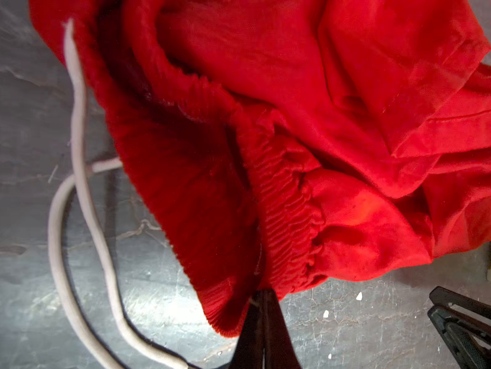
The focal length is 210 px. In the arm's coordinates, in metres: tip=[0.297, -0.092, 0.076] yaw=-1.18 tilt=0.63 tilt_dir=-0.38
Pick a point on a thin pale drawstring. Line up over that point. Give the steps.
Thin pale drawstring: at (78, 122)
Where the gripper would land: (220, 253)
Offset right in the image ~ -0.080 m
Offset up in the image ~ 0.083 m
Image right, in the arm's axes = (cos(yaw), sin(yaw)) = (cos(-1.18), sin(-1.18)) = (0.381, -0.925)
Image up, in the arm's axes = (-sin(yaw), cos(yaw)) = (0.925, 0.381)
Move = offset right * image right + offset up * image up = -0.080 * (0.381, -0.925) + 0.083 * (0.925, 0.381) = (0.046, 0.106) m
New position = tip + move = (0.297, -0.092) + (0.046, 0.106) = (0.343, 0.014) m
Distance to move = sqrt(0.046**2 + 0.106**2) = 0.116 m
Lined up already (within 0.02 m)? 0.116 >= 0.02, so no
